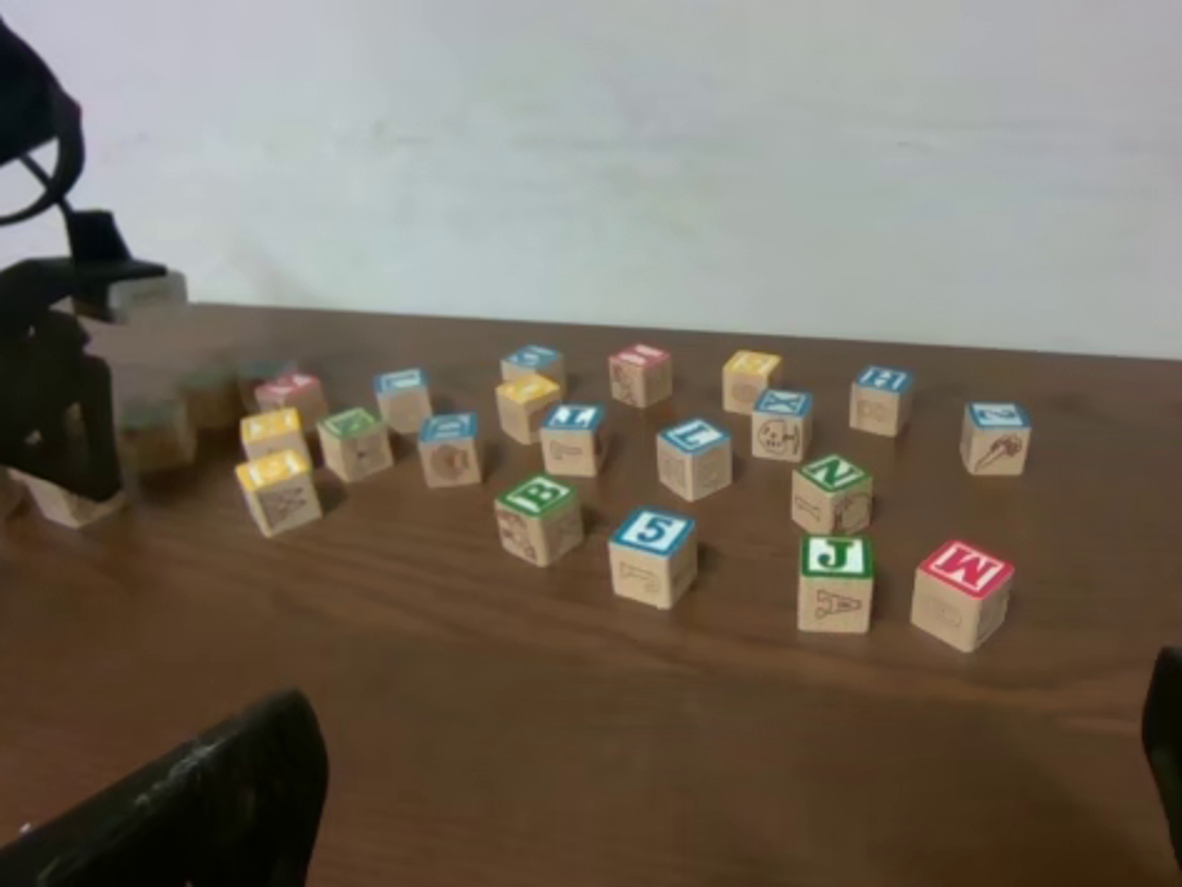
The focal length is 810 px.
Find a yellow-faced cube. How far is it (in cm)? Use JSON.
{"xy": [276, 475], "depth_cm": 41.4}
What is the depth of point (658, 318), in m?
0.644
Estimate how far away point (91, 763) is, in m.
0.300
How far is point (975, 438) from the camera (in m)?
0.443
